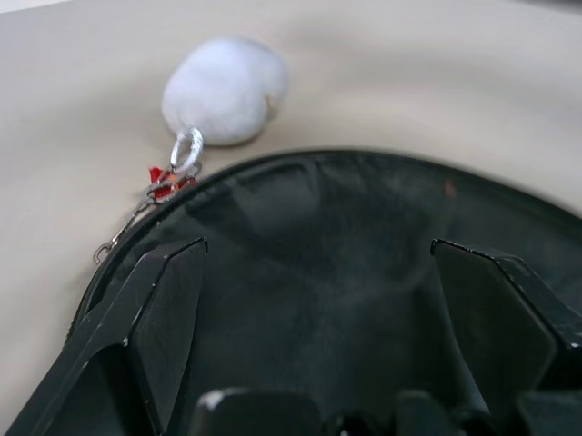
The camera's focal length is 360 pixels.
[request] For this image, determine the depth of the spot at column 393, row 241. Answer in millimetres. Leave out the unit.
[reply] 133
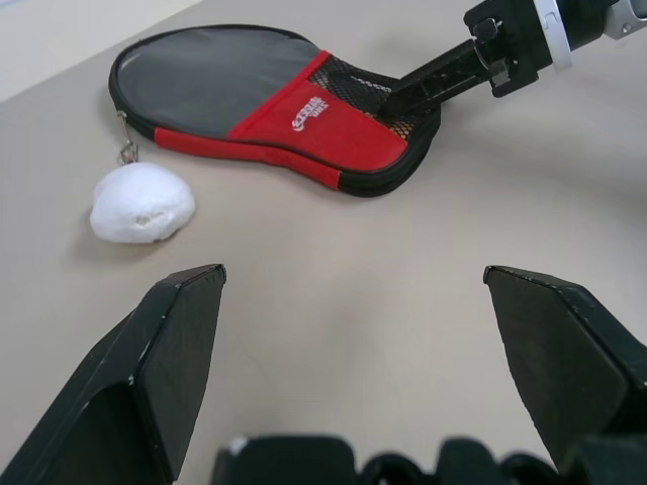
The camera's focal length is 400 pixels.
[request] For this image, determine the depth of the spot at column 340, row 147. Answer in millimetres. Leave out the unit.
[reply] 264
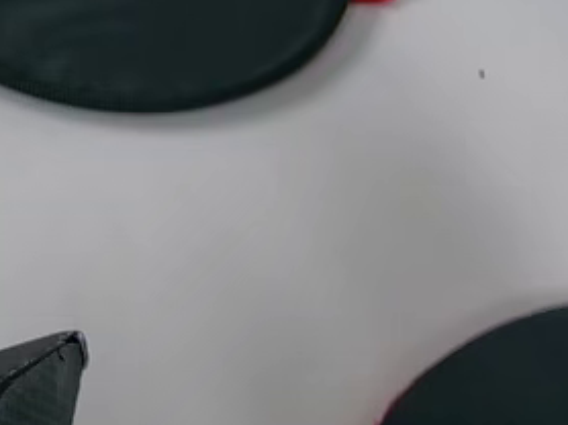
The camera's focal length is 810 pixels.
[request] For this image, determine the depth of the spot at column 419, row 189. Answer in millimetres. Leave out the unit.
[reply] 275
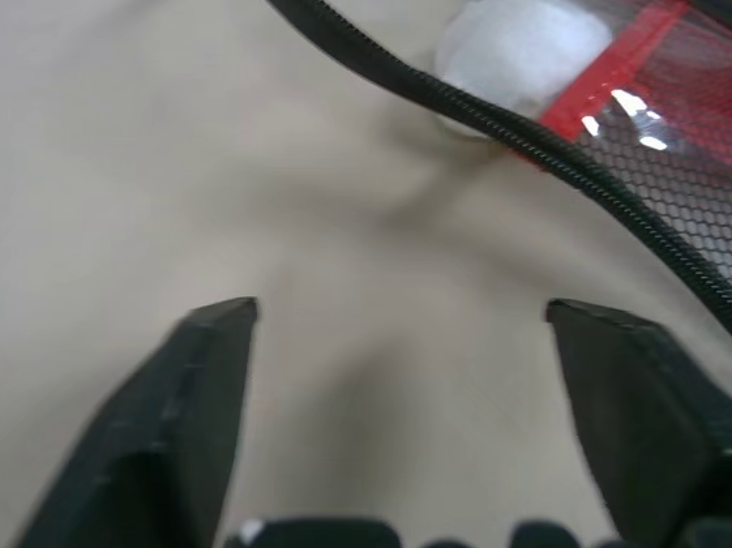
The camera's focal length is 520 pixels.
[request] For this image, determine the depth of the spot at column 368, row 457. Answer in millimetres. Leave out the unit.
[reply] 122
